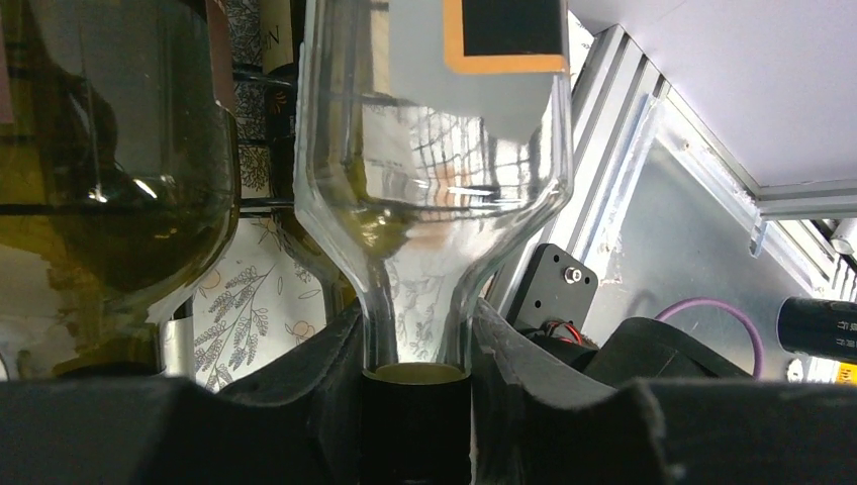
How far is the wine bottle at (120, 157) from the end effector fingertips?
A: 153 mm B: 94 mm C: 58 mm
B: 94 mm
